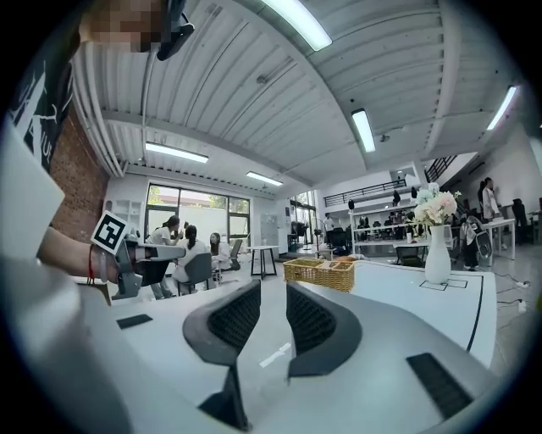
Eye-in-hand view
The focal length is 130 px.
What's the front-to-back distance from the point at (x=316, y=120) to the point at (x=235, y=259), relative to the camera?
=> 0.65 metres
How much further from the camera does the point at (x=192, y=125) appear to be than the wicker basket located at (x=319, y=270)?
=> 1.27 metres
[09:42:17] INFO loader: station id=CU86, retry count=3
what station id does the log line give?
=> the station id is CU86.
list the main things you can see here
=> black gripper jaws, white table, wicker basket, vase of flowers, people, ceiling lights, windows, brick wall
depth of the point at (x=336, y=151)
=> 2.73 metres
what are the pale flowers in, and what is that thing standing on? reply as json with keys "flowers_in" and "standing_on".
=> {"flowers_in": "white vase", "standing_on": "white table"}
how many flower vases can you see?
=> there's one vase.
